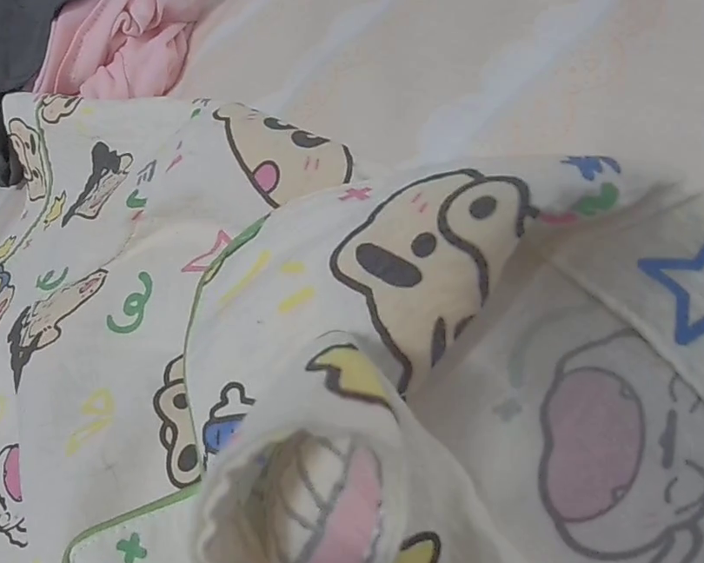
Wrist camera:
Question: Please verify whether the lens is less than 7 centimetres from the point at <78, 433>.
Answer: Nope.

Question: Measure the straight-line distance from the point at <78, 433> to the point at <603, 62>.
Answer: Roughly 19.2 centimetres.

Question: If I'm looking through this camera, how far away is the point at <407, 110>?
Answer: Looks like 14.4 centimetres.

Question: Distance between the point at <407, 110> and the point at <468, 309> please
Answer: Around 8.7 centimetres, point to point.

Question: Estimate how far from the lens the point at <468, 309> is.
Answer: That's 8.0 centimetres.

